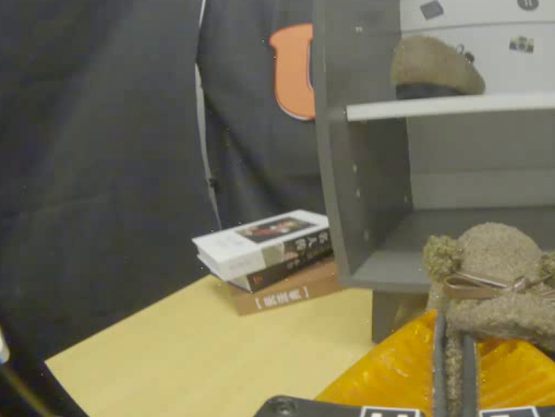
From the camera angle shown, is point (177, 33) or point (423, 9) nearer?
point (423, 9)

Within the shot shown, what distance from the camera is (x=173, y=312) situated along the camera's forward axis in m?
0.64

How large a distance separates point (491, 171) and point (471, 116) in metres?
0.11

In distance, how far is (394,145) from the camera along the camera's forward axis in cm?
50.0

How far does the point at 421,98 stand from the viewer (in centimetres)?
34.3

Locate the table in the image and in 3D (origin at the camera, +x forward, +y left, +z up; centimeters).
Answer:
(198, 388), at (41.1, 14.5, -26.9)

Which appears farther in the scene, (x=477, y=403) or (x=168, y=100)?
(x=168, y=100)

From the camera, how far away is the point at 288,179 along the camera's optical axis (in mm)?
954

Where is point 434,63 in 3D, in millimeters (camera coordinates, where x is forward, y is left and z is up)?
(325, -160, 183)

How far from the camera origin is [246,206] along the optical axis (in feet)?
3.42

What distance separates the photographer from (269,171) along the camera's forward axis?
3.191 feet

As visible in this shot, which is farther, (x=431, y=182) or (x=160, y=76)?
(x=160, y=76)

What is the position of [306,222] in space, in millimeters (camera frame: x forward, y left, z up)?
(698, -58, -30)

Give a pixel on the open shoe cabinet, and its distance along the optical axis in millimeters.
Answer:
[493, 103], 273 millimeters

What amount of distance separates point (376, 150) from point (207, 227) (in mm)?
722

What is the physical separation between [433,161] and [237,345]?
1.546 feet

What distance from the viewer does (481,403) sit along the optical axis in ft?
0.24

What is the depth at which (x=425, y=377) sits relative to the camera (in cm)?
9.4

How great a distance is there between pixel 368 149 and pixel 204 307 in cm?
45.6
